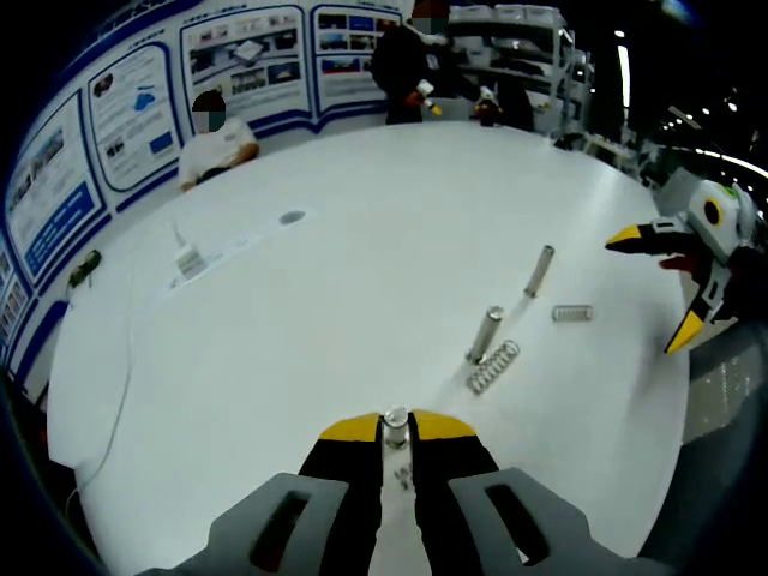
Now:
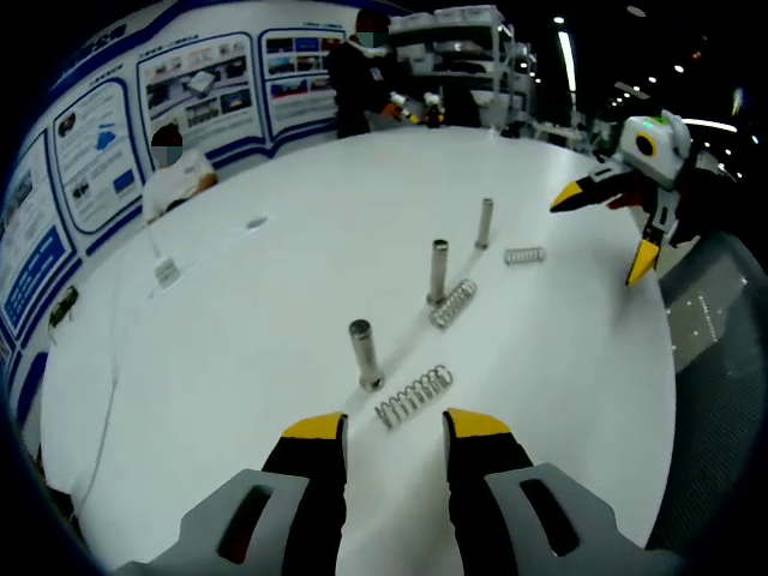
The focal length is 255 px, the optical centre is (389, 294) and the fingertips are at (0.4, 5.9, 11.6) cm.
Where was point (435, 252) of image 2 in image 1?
[487, 319]
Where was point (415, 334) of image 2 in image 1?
[448, 395]
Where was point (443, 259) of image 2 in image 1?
[495, 326]
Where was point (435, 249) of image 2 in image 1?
[487, 316]
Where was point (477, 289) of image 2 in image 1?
[519, 351]
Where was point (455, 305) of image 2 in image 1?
[495, 367]
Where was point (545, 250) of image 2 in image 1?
[593, 308]
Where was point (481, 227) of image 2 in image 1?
[535, 275]
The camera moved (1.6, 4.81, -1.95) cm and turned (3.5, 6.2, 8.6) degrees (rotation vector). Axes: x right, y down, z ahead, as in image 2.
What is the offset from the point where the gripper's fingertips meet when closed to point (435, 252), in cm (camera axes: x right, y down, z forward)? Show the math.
Match in image 1: (487, 319)
Lens distortion: small
Without the rotation = (487, 319) rotated by (-3.5, -6.2, -8.6) degrees = (461, 321)
Parallax in y = 321 - 252 = 69 px
Pixels from centre = 321 - 294 = 27 px
Depth = (focal length * move down - pixels from centre * move ahead) / parallax = (255 * 4.81 - 27 * (-1.95)) / 69 = (1226.55 - (-52.65)) / 69 = 1279.2 / 69 = 18.5 cm
Right of the camera = (x - centre x) * depth / focal length = (435 - 389) * 18.5 / 255 = 3.3 cm
Down from the camera = (y - centre y) * depth / focal length = (252 - 294) * 18.5 / 255 = -3.0 cm
From the fingertips = (right, down, depth) - fingertips = (3.3, -3.0, 18.5) - (0.4, 5.9, 11.6) = (2.9, -8.9, 6.9) cm
Between the fingers? no
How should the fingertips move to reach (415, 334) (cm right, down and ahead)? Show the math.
Match in image 1: (448, 395)
Lens distortion: too large to triangulate
Estimated depth ~ 19.3 cm
Right of the camera = (x - centre x) * depth / focal length = (415 - 389) * 19.3 / 255 = 2.0 cm
Down from the camera = (y - centre y) * depth / focal length = (334 - 294) * 19.3 / 255 = 3.0 cm
From the fingertips = (right, down, depth) - fingertips = (2.0, 3.0, 19.3) - (0.4, 5.9, 11.6) = (1.6, -2.9, 7.7) cm
Between the fingers? no
